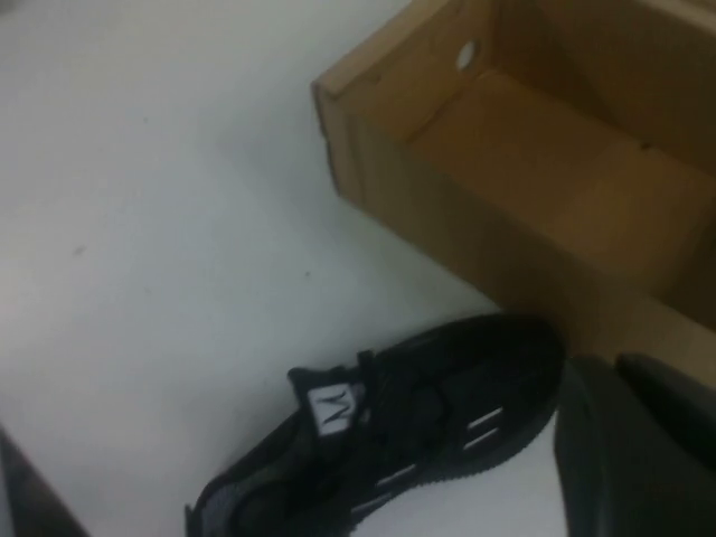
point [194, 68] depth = 688 millimetres
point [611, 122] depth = 570 millimetres
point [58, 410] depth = 503 millimetres
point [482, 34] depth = 590 millimetres
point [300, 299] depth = 525 millimetres
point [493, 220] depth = 415 millimetres
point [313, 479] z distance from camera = 390 millimetres
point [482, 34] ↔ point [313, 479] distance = 408 millimetres
